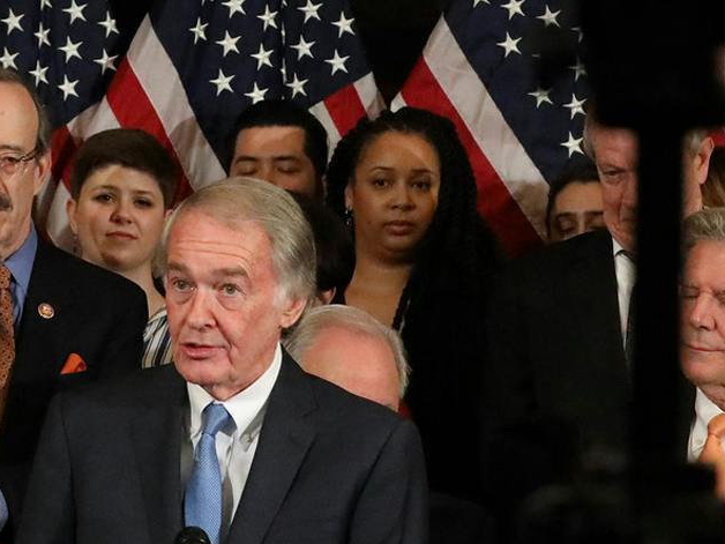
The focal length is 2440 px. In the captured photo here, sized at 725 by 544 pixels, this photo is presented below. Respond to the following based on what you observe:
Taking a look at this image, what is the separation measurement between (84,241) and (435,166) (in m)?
0.87

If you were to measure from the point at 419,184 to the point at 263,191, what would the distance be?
1142 millimetres

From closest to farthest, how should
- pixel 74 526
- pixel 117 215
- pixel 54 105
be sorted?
pixel 74 526, pixel 117 215, pixel 54 105

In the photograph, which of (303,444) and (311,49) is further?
(311,49)

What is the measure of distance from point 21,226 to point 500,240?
186 cm

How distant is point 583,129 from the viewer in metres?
6.82

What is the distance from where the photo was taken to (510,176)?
691cm

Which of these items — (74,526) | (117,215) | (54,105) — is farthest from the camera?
(54,105)

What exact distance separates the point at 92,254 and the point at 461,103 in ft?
4.78

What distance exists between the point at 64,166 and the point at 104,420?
2.61m

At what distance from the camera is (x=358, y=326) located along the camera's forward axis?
4.97 m

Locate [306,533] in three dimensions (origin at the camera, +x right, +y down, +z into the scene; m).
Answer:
(-0.10, 0.46, 4.26)

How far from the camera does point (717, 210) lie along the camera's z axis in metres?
4.95

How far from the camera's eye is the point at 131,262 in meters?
5.89

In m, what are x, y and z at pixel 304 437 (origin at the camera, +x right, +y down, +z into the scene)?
(-0.10, 0.29, 4.35)

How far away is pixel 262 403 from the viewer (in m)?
4.49

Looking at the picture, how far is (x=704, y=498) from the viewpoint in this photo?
1.53 m

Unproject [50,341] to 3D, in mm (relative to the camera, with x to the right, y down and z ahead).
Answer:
(-664, 147, 5168)

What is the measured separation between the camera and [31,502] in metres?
4.31

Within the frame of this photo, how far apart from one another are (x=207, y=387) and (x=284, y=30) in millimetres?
2713

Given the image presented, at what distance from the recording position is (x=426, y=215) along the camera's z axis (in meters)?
5.83

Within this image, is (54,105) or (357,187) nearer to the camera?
(357,187)
